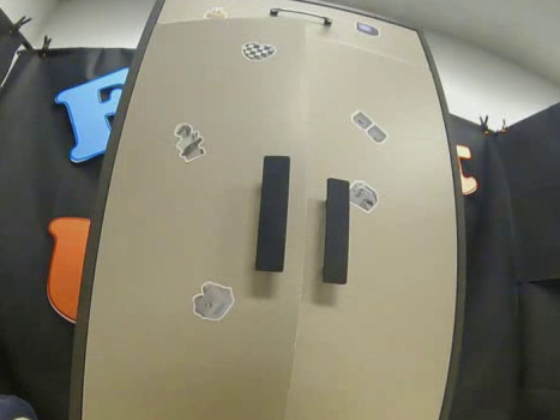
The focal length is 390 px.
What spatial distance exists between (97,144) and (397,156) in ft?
2.373

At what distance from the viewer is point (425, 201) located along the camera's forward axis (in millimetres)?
506

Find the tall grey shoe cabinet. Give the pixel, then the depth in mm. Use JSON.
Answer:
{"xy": [271, 357], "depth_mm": 356}

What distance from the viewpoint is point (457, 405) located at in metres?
0.980

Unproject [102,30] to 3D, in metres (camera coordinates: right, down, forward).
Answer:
(-0.756, -1.008, 1.486)

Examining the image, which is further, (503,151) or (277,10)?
(503,151)

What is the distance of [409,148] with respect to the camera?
526 mm

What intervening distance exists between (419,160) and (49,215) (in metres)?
0.788

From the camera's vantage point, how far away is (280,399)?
342 mm

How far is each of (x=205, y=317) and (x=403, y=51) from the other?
607 mm

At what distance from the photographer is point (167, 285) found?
383 mm

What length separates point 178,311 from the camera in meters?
0.373

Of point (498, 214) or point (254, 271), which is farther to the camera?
point (498, 214)

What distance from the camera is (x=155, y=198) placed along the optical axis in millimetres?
418

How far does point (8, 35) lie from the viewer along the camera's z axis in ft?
2.738

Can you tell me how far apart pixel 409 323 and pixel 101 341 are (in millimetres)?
372

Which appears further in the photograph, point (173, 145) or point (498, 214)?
point (498, 214)

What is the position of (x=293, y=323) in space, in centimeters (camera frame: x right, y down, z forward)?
(1.5, 12.7, 36.8)
